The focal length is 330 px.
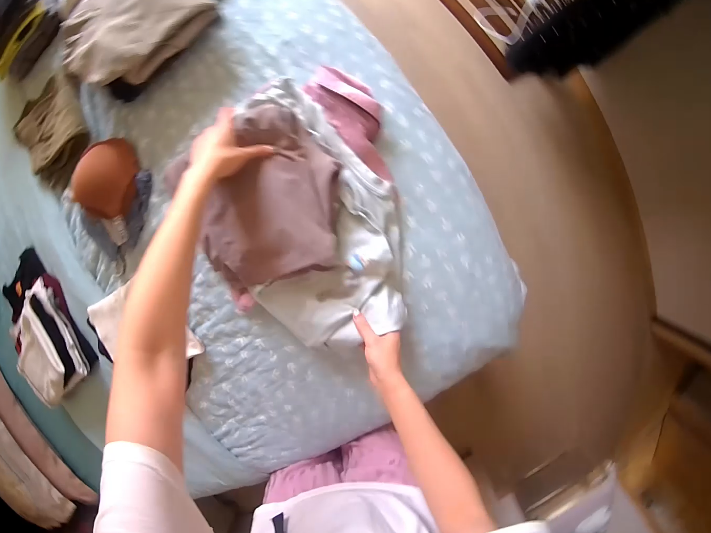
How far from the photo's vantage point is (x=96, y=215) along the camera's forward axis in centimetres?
43.4

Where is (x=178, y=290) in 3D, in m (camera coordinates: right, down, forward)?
(-0.170, 0.025, 0.280)

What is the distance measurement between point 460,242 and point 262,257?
0.308m

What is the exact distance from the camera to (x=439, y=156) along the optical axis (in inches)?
19.36

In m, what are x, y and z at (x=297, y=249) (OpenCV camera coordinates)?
(-0.082, -0.025, 0.455)

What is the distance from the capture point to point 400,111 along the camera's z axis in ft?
1.553

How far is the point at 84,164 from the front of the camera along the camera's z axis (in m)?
0.394

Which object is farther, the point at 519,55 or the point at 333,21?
the point at 519,55

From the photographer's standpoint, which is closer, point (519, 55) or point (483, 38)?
point (519, 55)

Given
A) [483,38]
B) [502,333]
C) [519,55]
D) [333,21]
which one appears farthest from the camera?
[483,38]

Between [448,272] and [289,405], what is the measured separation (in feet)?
1.234

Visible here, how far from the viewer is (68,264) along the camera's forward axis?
0.491 m

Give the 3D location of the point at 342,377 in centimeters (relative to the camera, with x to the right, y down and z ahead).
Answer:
(-2.0, 19.7, 55.4)

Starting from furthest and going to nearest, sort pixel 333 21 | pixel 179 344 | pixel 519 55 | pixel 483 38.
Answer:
pixel 483 38
pixel 519 55
pixel 333 21
pixel 179 344

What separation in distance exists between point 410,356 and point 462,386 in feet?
2.414

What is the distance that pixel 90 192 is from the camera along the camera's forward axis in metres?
0.406

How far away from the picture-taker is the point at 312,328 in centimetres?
50.3

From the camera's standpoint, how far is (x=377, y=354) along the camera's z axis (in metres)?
0.440

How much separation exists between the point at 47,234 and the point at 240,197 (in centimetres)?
53.4

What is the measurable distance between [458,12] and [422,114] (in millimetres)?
932

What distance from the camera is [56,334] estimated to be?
1.533 feet

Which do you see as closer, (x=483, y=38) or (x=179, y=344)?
(x=179, y=344)

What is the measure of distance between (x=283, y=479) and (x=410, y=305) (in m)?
0.442
